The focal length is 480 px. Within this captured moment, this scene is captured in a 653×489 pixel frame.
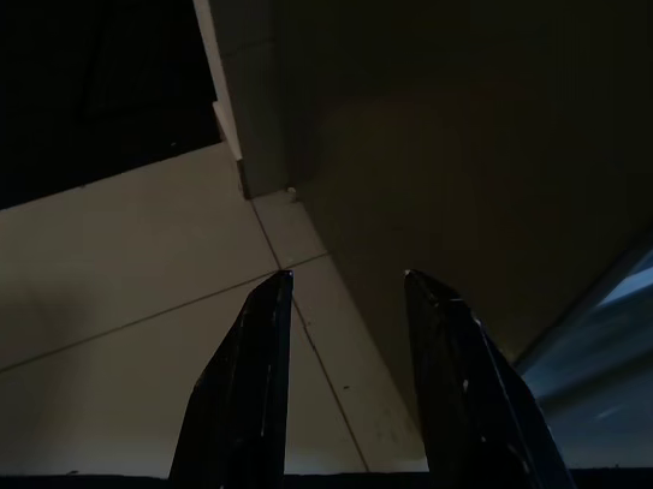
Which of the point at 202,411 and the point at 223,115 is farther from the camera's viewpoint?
the point at 223,115

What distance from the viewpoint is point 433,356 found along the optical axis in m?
0.090

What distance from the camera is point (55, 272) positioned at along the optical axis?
80.1 cm

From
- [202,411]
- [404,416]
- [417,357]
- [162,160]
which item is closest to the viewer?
[202,411]

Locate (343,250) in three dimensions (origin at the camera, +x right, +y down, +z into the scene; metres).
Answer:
(0.026, 0.008, 0.719)

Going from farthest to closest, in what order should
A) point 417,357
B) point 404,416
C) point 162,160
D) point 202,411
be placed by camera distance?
point 162,160, point 404,416, point 417,357, point 202,411

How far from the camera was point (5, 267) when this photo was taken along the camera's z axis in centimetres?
80.7

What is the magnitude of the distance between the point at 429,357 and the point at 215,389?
0.135ft

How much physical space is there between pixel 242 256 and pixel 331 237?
159mm

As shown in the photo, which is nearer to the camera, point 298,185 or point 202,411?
point 202,411

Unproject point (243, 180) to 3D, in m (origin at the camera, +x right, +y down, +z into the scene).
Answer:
(-0.142, -0.111, 0.830)

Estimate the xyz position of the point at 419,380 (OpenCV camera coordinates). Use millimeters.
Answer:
(19, 28, 101)

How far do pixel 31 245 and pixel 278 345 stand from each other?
89.9cm

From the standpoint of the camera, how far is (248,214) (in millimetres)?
850

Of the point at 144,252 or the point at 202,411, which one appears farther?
the point at 144,252

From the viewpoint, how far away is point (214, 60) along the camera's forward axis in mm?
707

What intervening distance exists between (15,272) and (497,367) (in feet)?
3.001

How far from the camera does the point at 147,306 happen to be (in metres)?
0.768

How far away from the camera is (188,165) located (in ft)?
2.991

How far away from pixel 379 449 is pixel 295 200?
438 mm

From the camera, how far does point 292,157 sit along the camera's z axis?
30.88 inches

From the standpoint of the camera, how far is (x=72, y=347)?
2.463ft

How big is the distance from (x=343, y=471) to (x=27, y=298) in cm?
58.2
